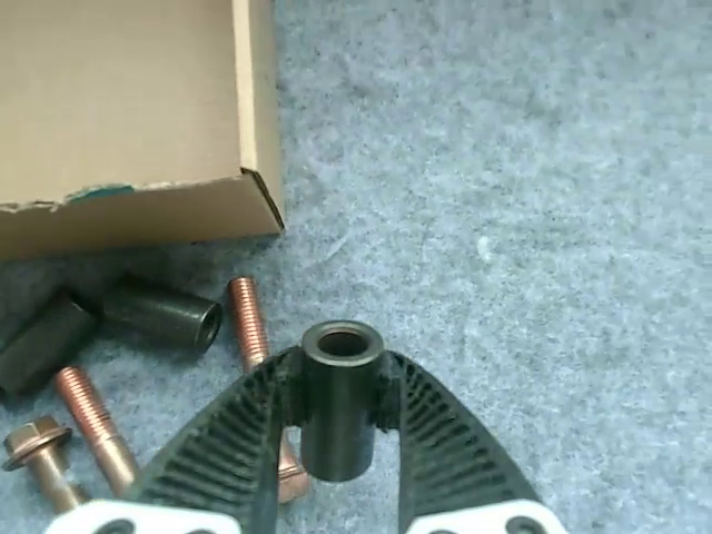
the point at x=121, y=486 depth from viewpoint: 158 mm
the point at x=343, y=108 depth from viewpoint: 196 mm
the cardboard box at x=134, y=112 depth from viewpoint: 195 mm
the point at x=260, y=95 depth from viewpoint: 154 mm
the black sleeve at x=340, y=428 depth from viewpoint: 115 mm
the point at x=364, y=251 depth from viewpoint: 183 mm
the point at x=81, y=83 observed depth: 198 mm
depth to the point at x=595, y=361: 174 mm
